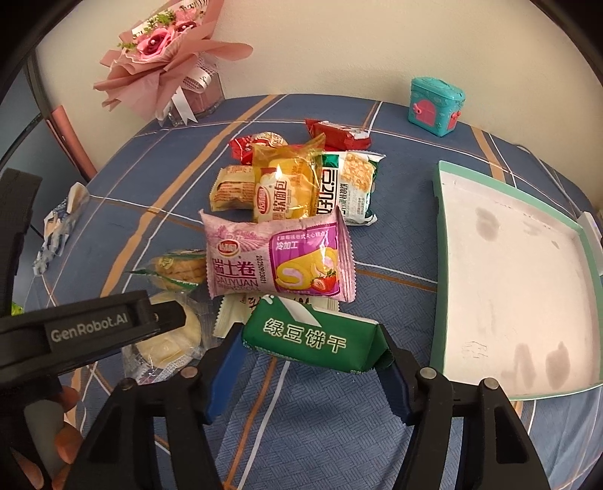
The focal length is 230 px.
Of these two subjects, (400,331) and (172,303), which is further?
(400,331)

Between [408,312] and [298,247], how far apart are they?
0.102m

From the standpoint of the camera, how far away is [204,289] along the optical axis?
17.9 centimetres

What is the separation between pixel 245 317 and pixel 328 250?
0.259 feet

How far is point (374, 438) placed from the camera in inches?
4.75

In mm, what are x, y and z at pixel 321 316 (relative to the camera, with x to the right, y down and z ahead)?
(7, 23, 105)

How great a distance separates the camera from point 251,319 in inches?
4.25

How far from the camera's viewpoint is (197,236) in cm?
22.3

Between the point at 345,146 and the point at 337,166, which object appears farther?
the point at 345,146

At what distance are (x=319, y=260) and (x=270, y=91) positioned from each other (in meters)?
0.493

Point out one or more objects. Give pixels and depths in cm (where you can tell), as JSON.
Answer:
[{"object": "yellow bun packet", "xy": [286, 185], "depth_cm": 16.5}, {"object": "green biscuit packet", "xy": [312, 335], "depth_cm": 10.1}, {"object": "teal toy box", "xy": [435, 107], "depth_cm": 25.2}, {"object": "pink Swiss-roll packet", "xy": [279, 256], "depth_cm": 13.1}, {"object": "pink bouquet", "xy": [162, 49]}, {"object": "green-and-white cracker packet", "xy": [350, 185], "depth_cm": 18.6}]

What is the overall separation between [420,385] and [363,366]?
0.030m

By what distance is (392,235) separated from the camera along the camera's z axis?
20.1 cm

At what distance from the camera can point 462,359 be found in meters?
0.138

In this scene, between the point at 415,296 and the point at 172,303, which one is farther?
the point at 415,296

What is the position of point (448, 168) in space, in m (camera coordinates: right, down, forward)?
(0.160, -0.109, 0.207)

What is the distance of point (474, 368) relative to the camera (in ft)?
0.435

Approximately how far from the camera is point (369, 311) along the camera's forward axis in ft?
0.555
